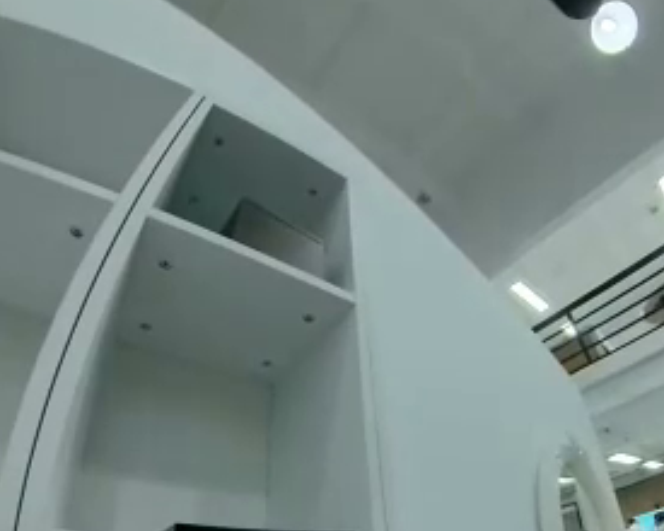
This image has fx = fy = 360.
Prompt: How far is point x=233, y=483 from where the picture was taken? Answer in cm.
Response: Roughly 46 cm

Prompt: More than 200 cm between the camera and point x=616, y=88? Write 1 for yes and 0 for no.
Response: 1

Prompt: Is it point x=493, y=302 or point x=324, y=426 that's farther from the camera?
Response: Point x=493, y=302

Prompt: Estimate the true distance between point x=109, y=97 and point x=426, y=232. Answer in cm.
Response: Roughly 134 cm

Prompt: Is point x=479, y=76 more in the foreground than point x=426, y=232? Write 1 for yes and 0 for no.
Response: 0

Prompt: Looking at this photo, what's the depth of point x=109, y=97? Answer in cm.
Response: Roughly 61 cm

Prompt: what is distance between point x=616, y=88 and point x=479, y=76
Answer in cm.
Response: Roughly 109 cm

